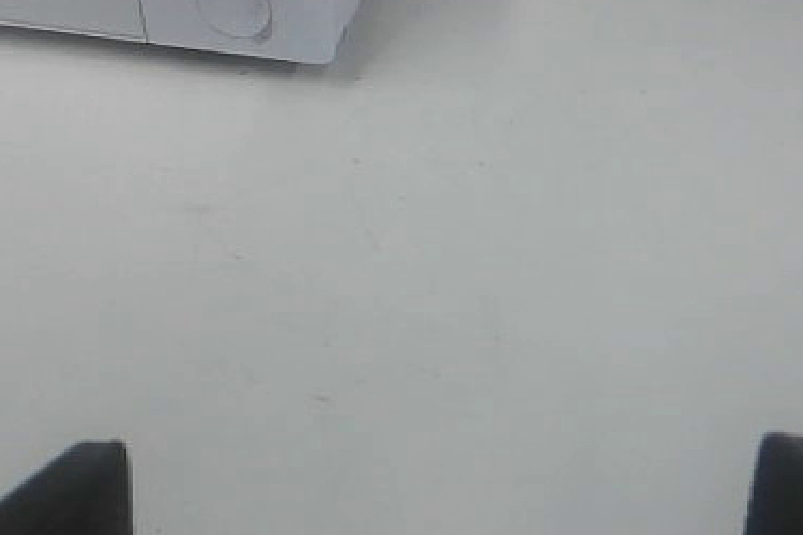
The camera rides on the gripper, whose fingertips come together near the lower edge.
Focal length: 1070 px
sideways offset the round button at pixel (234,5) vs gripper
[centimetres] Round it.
Best guess: 9 cm to the left.
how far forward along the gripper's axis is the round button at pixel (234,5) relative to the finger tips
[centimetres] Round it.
Close to 41 cm.
